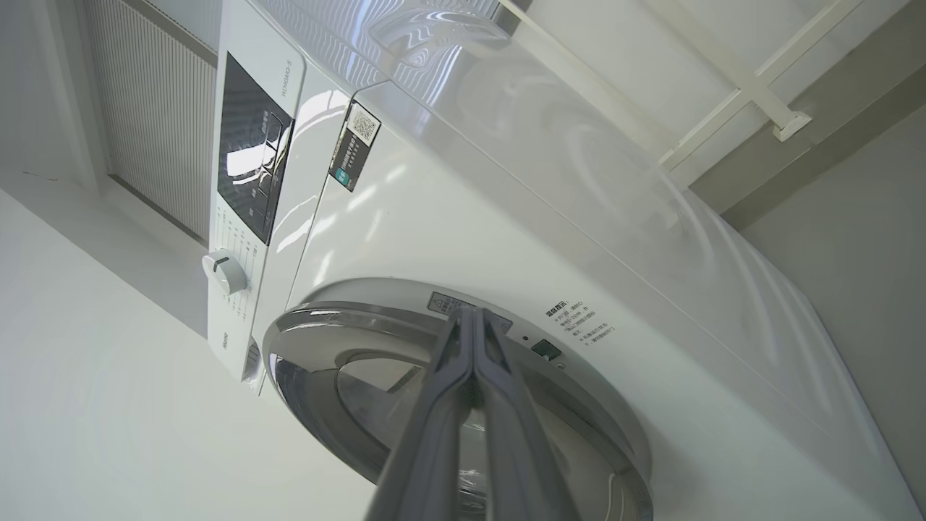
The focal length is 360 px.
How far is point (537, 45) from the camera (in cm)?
93.1
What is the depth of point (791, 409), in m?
0.307
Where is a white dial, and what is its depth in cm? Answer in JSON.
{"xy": [223, 270], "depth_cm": 40.5}
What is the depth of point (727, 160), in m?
0.964
